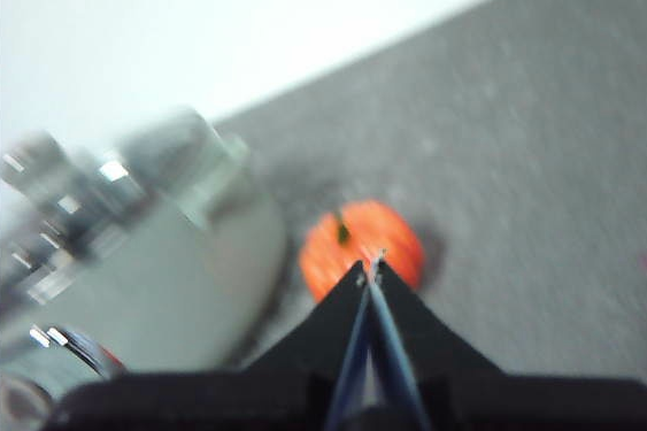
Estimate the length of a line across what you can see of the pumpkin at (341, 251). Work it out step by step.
Actual size: about 8.5 cm
Edges: (299, 257), (419, 240)
Apparent size = sqrt((419 - 299)^2 + (257 - 240)^2) = 121 px
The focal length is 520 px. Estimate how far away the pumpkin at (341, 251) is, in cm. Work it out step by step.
Distance = focal length * actual size / apparent size = 520 * 8.5 / 121 = 36.5 cm
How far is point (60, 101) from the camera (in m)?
1.00
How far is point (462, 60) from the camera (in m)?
0.61
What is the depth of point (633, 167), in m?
0.34
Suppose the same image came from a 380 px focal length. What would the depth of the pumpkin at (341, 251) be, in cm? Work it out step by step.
Distance = focal length * actual size / apparent size = 380 * 8.5 / 121 = 26.7 cm
